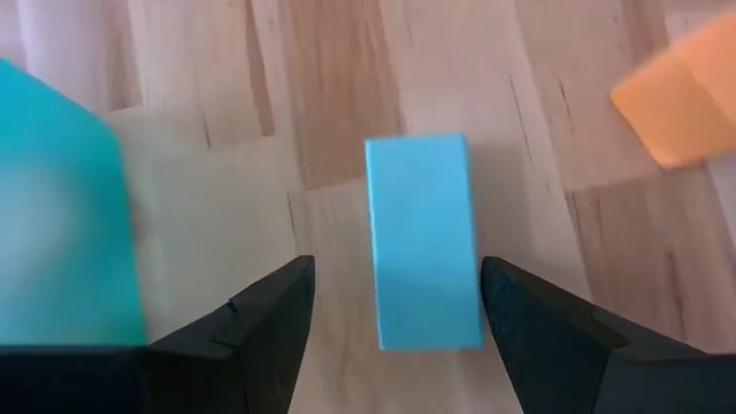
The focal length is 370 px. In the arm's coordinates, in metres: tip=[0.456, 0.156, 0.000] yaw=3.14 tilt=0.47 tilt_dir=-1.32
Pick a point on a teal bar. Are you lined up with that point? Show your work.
Teal bar: at (424, 240)
Going straight down, the gripper lands at: (404, 275)
Offset right in the image: about 0.006 m
Offset up in the image: about 0.010 m
Image right, in the arm's axes = (cos(yaw), sin(yaw)) = (cos(3.14), sin(3.14)) = (-1.000, 0.002)
Image up, in the arm's axes = (-sin(yaw), cos(yaw)) = (-0.002, -1.000)
Move = offset right * image right + offset up * image up = 0.006 * (-1.000, 0.002) + 0.010 * (-0.002, -1.000) = (-0.006, -0.010) m
Goal = tip + move = (0.456, 0.156) + (-0.006, -0.010) = (0.450, 0.146) m
Length of the move = sqrt((-0.006)^2 + (-0.010)^2) = 0.012 m
Lined up (within 0.02 m)? 0.012 < 0.02, so yes
